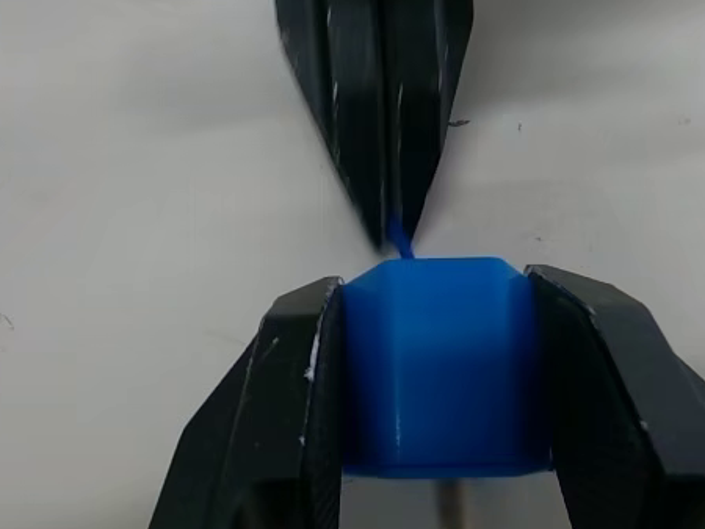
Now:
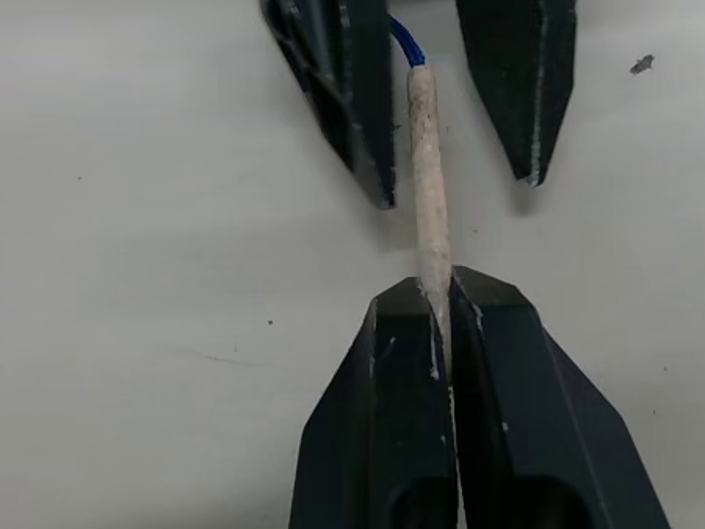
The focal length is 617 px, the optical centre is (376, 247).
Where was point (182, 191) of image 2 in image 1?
[239, 176]
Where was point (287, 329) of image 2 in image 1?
hidden
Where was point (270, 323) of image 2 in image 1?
hidden
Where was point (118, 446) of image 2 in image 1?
[157, 427]
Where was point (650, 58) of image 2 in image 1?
out of view
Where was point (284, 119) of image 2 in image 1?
hidden
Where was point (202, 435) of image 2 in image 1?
hidden
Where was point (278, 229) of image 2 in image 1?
[331, 222]
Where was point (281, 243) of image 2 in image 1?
[332, 237]
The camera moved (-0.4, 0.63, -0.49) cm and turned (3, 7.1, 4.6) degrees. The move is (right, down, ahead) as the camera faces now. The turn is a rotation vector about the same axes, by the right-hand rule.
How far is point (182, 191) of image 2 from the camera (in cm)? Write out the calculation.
In image 1: (239, 176)
Lens distortion: small
Without the rotation = (239, 176) rotated by (-3, -7.1, -4.6) degrees = (153, 221)
Shift in y = 221 − 191 = 30 px
Pixels from centre = 221 − 247 = -26 px
Depth = (focal length × move down − pixels from centre × move ahead) / shift = (617 × 0.63 − (-26) × (-0.49)) / 30 = (388.71 − 12.74) / 30 = 375.97 / 30 = 12.5 cm
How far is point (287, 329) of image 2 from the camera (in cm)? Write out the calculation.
In image 1: hidden, so can't triangulate
Depth by eye ≈ 11.4 cm
